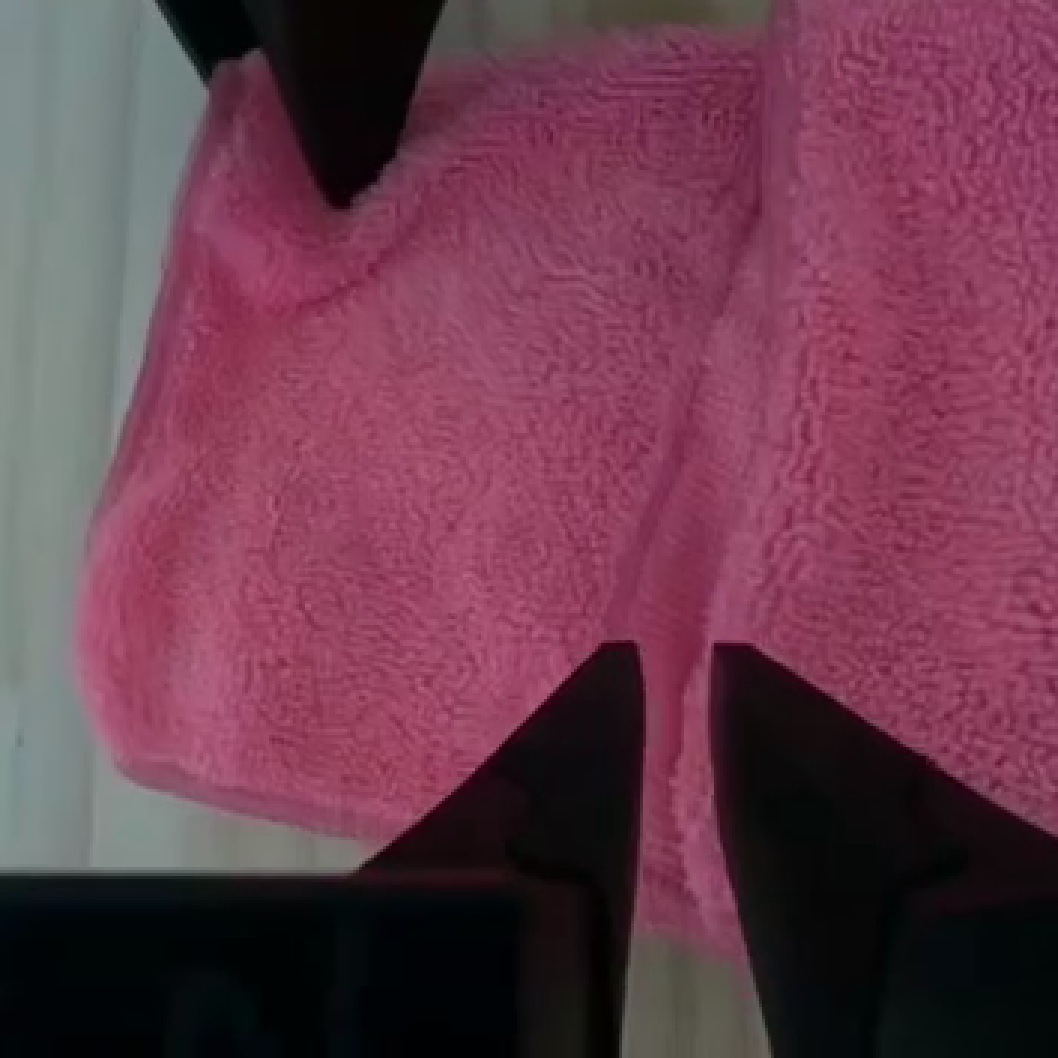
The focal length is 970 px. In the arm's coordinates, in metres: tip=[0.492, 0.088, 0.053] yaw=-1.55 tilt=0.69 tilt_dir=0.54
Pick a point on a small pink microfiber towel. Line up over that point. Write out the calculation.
Small pink microfiber towel: at (805, 345)
Going straight down, the gripper lands at: (780, 714)
Offset right in the image ~ 0.010 m
Offset up in the image ~ 0.054 m
Image right, in the arm's axes = (cos(yaw), sin(yaw)) = (cos(-1.55), sin(-1.55)) = (0.021, -1.000)
Image up, in the arm's axes = (-sin(yaw), cos(yaw)) = (1.000, 0.021)
Move = offset right * image right + offset up * image up = 0.010 * (0.021, -1.000) + 0.054 * (1.000, 0.021) = (0.054, -0.009) m
Target = tip + move = (0.492, 0.088) + (0.054, -0.009) = (0.546, 0.079) m
Length of the move = sqrt(0.054**2 + (-0.009)**2) = 0.055 m
Lined up before the move (within 0.02 m)? 0.055 >= 0.02, so no
